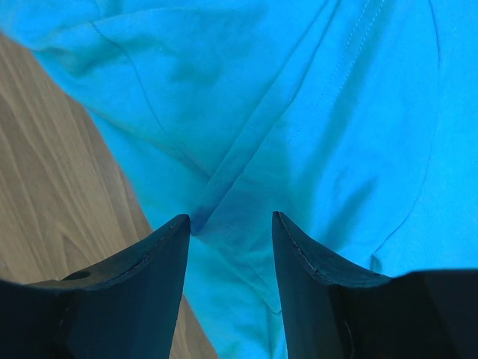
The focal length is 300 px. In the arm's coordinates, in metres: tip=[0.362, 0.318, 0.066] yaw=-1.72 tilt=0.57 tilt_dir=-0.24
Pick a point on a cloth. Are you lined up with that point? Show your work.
Cloth: pixel (324, 112)
Where the gripper would land: (229, 213)
Gap right in the image ≈ 0.049 m
Gap up in the image ≈ 0.051 m
Image right, in the arm's axes = (cos(yaw), sin(yaw)) = (cos(-1.72), sin(-1.72)) = (-0.149, -0.989)
Image up, in the arm's axes = (-sin(yaw), cos(yaw)) = (0.989, -0.149)
Move = gap right * image right + gap up * image up = 0.049 * (-0.149, -0.989) + 0.051 * (0.989, -0.149) = (0.043, -0.056) m
Target = tip + move = (0.362, 0.318) + (0.043, -0.056) = (0.405, 0.262) m
Distance to move = sqrt(0.043^2 + (-0.056)^2) = 0.071 m
Lined up (within 0.02 m)? 0.071 >= 0.02, so no
